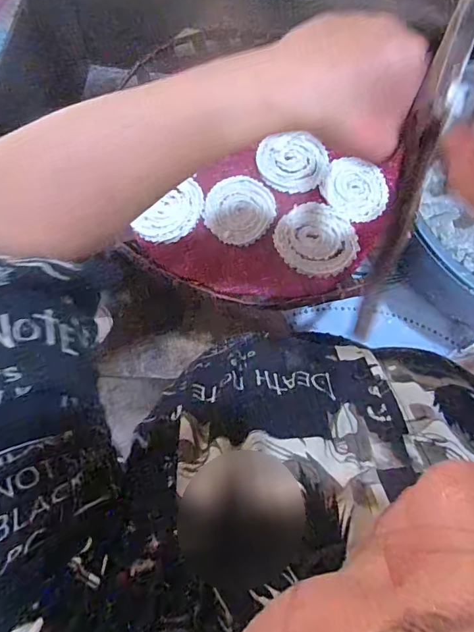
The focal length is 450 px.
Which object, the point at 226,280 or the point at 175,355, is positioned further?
the point at 175,355

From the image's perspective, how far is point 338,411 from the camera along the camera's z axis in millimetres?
316

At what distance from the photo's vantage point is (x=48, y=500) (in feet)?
0.614

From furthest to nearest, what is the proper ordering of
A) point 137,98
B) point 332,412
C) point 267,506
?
point 332,412, point 267,506, point 137,98

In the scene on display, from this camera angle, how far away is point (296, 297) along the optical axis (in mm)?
477

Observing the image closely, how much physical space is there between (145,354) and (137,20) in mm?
522

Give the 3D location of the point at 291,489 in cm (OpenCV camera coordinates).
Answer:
(2.8, 8.3, 24.3)

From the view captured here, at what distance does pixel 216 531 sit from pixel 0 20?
0.603 meters

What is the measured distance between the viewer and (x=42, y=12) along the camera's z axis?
547 mm

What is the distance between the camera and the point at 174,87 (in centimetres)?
20.6

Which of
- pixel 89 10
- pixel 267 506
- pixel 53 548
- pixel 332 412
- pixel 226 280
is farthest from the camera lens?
pixel 89 10

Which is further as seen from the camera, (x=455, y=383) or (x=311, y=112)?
(x=455, y=383)

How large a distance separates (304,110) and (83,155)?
0.369 feet

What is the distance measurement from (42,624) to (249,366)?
19.7 centimetres

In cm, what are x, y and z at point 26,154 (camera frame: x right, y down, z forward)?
(-10.0, -7.8, 20.5)

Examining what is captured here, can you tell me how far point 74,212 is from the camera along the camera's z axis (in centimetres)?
21.9

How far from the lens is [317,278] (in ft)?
1.557

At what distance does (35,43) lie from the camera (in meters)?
0.550

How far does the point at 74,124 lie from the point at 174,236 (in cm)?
27.2

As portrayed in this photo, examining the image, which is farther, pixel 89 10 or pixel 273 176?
pixel 89 10

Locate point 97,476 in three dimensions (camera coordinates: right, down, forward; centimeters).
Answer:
(-5.9, 6.6, 20.9)

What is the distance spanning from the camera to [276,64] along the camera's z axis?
208 mm

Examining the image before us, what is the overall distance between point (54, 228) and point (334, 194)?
0.356 metres
